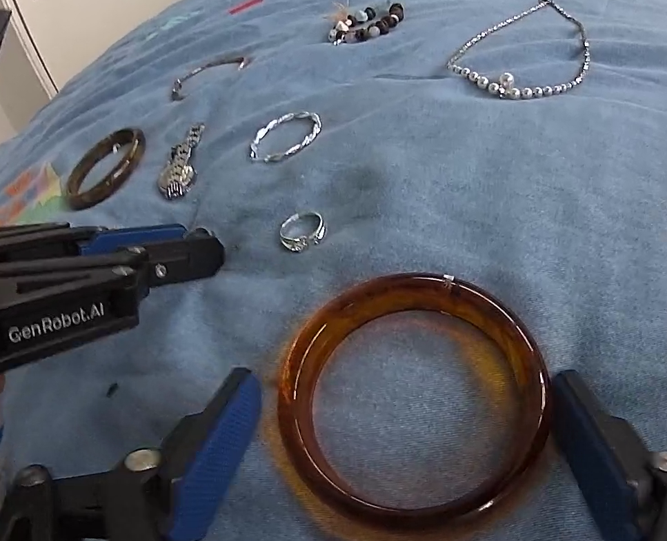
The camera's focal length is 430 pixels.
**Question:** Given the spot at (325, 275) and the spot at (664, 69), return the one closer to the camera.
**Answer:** the spot at (325, 275)

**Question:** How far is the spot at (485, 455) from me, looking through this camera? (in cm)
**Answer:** 9.7cm

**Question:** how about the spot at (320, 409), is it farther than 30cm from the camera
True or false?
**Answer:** false

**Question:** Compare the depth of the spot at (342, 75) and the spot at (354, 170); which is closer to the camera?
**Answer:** the spot at (354, 170)

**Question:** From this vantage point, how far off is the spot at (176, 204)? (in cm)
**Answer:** 21.5cm

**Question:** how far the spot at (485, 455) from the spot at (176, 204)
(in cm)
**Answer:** 18.8cm

